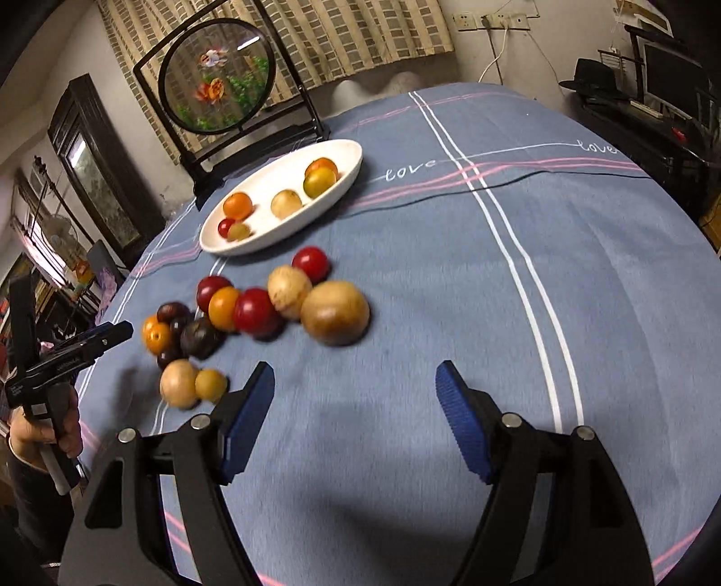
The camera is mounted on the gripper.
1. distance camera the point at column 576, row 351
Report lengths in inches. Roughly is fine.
4 in.
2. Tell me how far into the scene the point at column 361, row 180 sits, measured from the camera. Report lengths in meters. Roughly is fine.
The depth is 0.33 m.
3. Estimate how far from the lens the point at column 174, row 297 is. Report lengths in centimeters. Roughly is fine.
Its depth is about 32 cm.
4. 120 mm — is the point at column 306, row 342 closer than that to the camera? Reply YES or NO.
NO
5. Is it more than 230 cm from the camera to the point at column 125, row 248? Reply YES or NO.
NO
